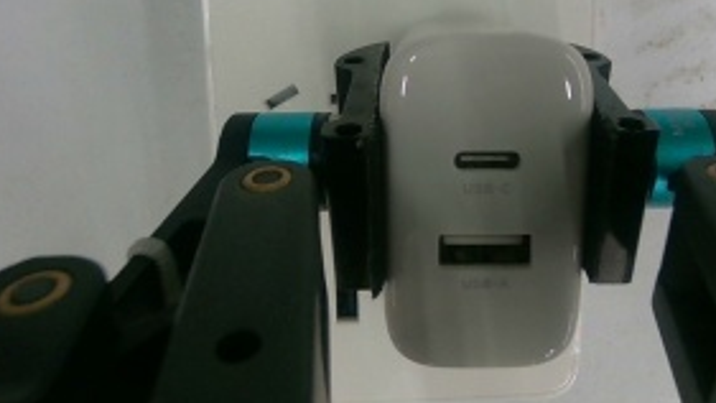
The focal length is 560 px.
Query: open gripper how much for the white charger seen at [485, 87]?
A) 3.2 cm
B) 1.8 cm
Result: A) 3.2 cm
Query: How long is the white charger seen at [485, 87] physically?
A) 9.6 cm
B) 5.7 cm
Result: B) 5.7 cm
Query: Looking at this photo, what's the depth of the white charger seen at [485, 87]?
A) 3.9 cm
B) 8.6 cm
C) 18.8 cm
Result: B) 8.6 cm
